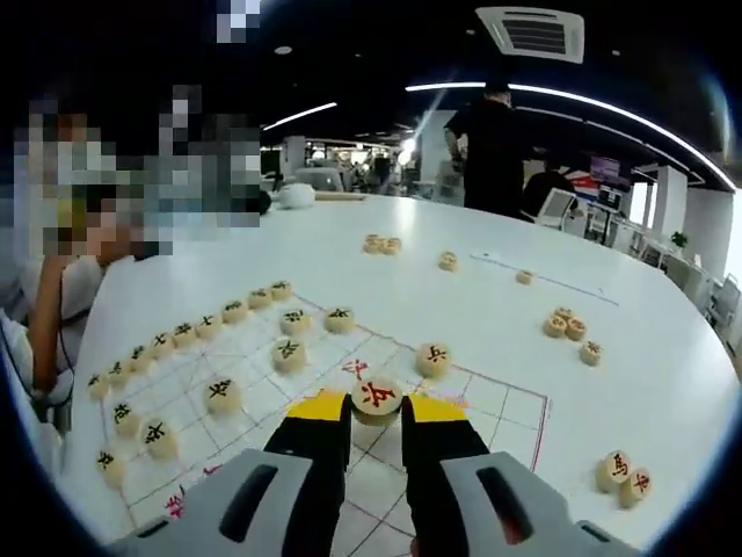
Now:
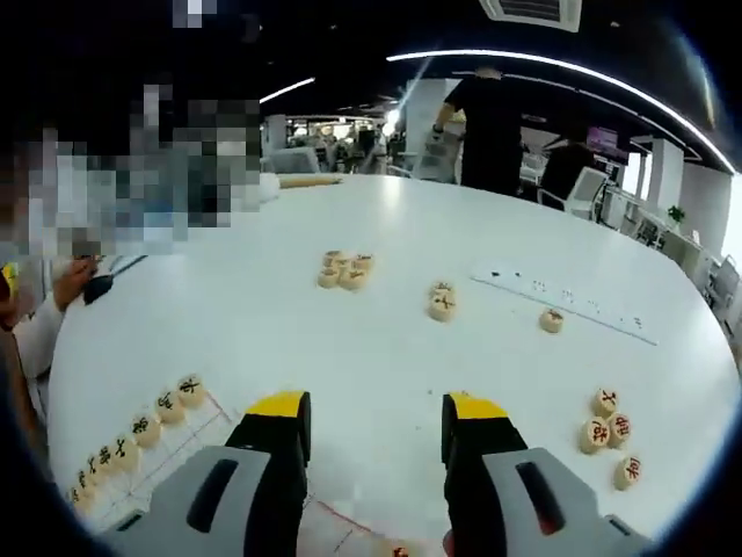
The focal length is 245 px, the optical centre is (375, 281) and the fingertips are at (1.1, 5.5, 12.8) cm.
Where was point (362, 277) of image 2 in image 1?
[394, 251]
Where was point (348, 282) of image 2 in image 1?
[387, 250]
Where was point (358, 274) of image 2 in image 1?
[393, 246]
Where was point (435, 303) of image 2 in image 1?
[443, 261]
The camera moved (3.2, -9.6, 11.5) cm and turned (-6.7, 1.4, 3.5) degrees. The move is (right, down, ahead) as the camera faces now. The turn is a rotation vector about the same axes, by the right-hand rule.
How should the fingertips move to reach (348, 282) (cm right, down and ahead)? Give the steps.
Match in image 1: (387, 250)
Lens distortion: small
With the camera's turn undone = (387, 250) rotated by (6.7, -1.4, -3.5) degrees = (378, 220)
Disparity in y = 220 - 282 = -62 px
Pixels from centre = 220 - 281 = -61 px
Depth = (focal length * move down - pixels from centre * move ahead) / disparity = (245 * (-9.6) - (-61) * 11.5) / (-62) = (-2352 - (-701.5)) / (-62) = -1650.5 / (-62) = 26.6 cm
Right of the camera = (x - centre x) * depth / focal length = (348 - 375) * 26.6 / 245 = -2.9 cm
Down from the camera = (y - centre y) * depth / focal length = (282 - 281) * 26.6 / 245 = 0.1 cm
From the fingertips = (right, down, depth) - fingertips = (-2.9, 0.1, 26.6) - (1.1, 5.5, 12.8) = (-4.0, -5.4, 13.8) cm
Is that point where the fingertips would close? no
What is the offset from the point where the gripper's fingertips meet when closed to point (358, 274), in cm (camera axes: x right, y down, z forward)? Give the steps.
Match in image 1: (393, 246)
Lens distortion: small
With the camera's turn undone = (393, 246) rotated by (6.7, -1.4, -3.5) degrees = (384, 215)
Disparity in y = 215 - 274 = -59 px
Pixels from centre = 215 - 281 = -66 px
Depth = (focal length * move down - pixels from centre * move ahead) / disparity = (245 * (-9.6) - (-66) * 11.5) / (-59) = (-2352 - (-759)) / (-59) = -1593 / (-59) = 27.0 cm
Right of the camera = (x - centre x) * depth / focal length = (358 - 375) * 27.0 / 245 = -1.9 cm
Down from the camera = (y - centre y) * depth / focal length = (274 - 281) * 27.0 / 245 = -0.8 cm
From the fingertips = (right, down, depth) - fingertips = (-1.9, -0.8, 27.0) - (1.1, 5.5, 12.8) = (-3.0, -6.3, 14.2) cm
Is that point where the fingertips would close? no
